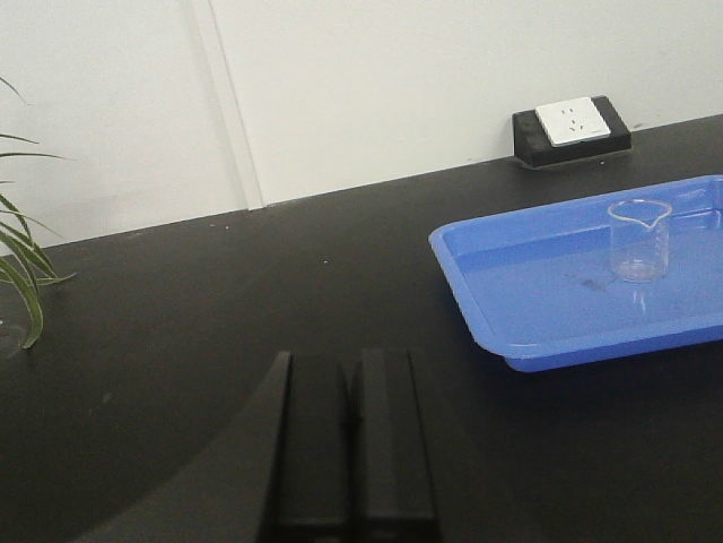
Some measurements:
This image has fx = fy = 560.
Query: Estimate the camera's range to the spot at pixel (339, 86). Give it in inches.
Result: Approximately 33.7 inches.
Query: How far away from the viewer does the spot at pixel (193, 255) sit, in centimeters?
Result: The camera is 75.6 centimeters from the spot at pixel (193, 255).
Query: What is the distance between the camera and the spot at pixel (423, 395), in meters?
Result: Close to 0.098 meters.
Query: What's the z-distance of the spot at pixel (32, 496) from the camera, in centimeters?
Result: 37.9 centimeters from the camera.
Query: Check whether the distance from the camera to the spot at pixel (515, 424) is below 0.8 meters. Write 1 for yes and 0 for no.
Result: 1
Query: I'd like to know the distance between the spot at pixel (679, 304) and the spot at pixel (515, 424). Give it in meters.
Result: They're about 0.186 meters apart.
